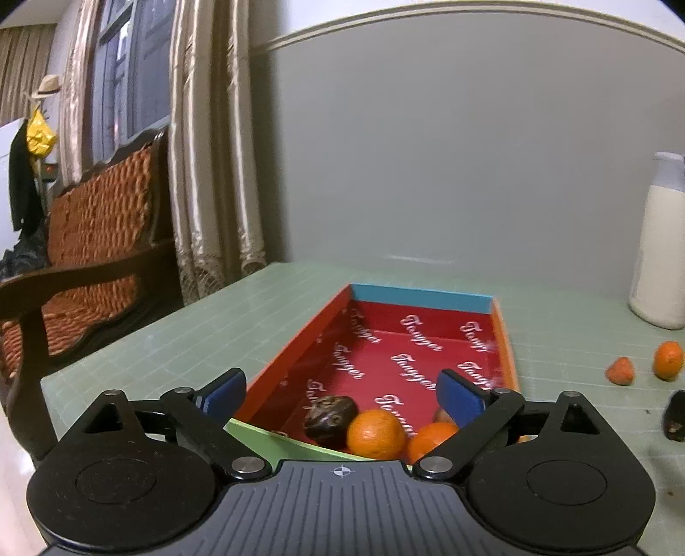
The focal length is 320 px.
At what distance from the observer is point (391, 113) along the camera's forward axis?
0.537 m

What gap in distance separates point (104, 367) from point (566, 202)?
28.86 inches

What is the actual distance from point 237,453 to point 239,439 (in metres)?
0.118

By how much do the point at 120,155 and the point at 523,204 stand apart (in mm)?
1199

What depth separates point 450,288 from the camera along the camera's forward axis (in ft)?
1.704

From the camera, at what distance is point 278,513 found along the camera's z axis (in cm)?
4.6

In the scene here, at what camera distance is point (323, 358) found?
0.305 metres

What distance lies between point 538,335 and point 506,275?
21.5 cm

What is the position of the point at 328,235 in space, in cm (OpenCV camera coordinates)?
(-3.0, -13.2, 68.7)

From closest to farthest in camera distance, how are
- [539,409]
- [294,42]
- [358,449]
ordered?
[539,409] → [358,449] → [294,42]

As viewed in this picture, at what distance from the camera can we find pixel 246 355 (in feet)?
1.114

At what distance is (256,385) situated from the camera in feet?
0.654

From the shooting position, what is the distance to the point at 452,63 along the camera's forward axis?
0.446 metres

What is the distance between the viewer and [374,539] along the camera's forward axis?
0.134 ft

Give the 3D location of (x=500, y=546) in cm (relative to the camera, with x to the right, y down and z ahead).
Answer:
(2.6, 4.1, 3.5)

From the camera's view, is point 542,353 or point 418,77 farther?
point 418,77

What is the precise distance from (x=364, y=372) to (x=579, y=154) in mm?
511

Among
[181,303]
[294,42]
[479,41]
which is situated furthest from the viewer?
[181,303]

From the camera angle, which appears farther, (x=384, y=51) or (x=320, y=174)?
(x=320, y=174)

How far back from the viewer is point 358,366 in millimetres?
312

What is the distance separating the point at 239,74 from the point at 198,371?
629mm

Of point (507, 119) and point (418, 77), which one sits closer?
point (507, 119)

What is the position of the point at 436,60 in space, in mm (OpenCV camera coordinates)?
(174, -437, 457)
